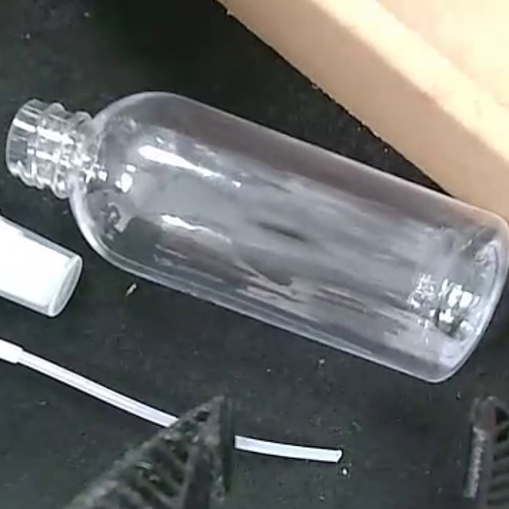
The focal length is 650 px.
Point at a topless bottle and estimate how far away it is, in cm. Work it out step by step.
Pixel: (278, 230)
Endpoints: (9, 129), (495, 312)
Size in the image = √((495 - 9)² + (312 - 129)²) = 519 px
Actual size ≈ 11.3 cm
Distance = focal length · actual size / size in the image = 650 · 11.3 / 519 = 14.2 cm
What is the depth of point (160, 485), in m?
0.108
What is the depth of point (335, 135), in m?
0.165
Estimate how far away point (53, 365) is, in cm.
16.6
